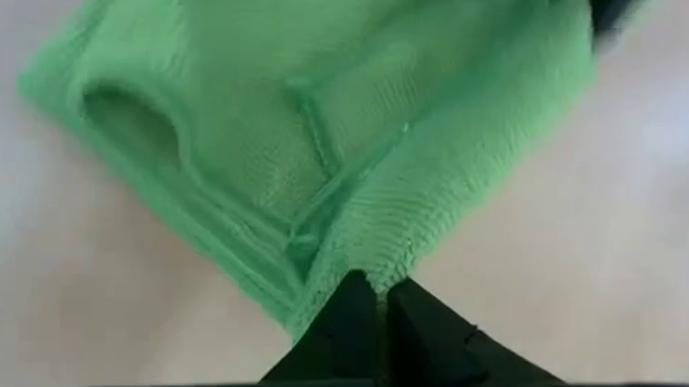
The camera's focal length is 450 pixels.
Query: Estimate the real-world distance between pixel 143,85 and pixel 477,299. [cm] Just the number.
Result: 13.1
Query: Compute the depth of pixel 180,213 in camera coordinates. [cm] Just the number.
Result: 12.5
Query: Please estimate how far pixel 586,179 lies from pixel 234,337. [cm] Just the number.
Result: 15.1
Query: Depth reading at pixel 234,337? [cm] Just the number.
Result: 13.2
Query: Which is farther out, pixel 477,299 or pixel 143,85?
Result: pixel 477,299
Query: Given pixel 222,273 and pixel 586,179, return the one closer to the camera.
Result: pixel 222,273
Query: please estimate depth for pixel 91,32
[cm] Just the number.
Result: 11.9
